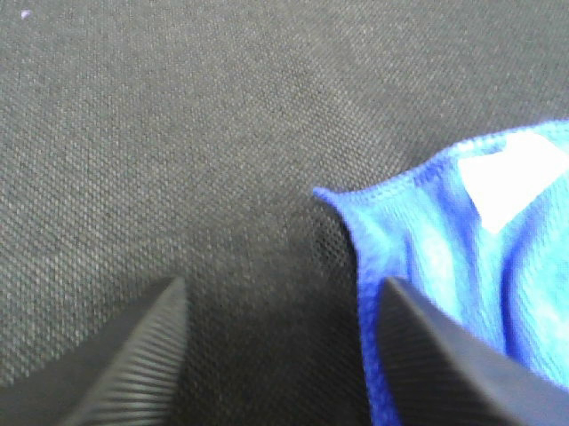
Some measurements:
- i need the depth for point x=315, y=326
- about 5.1 in
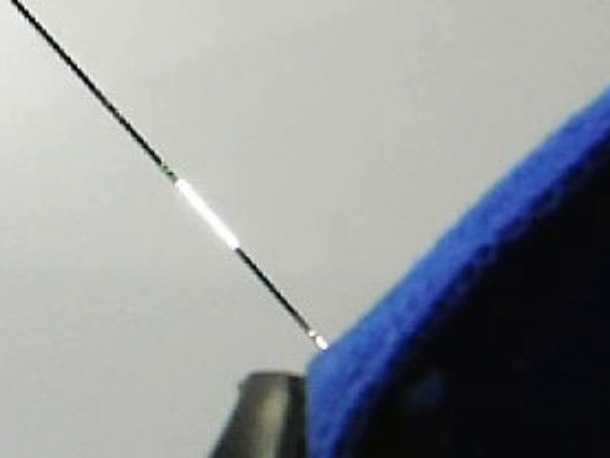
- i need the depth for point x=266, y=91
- about 37.6 in
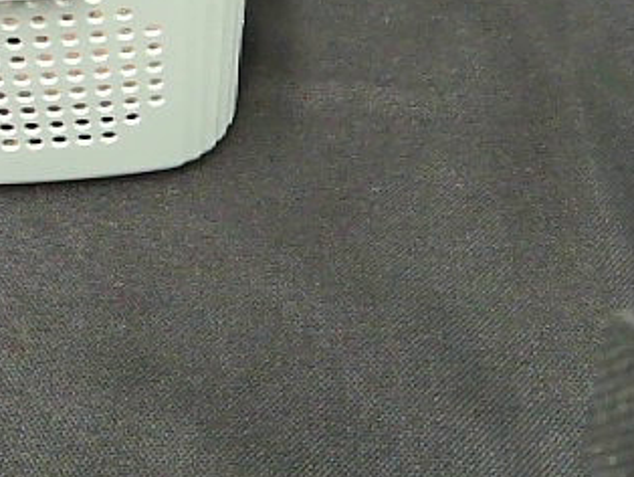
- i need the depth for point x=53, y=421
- about 14.7 in
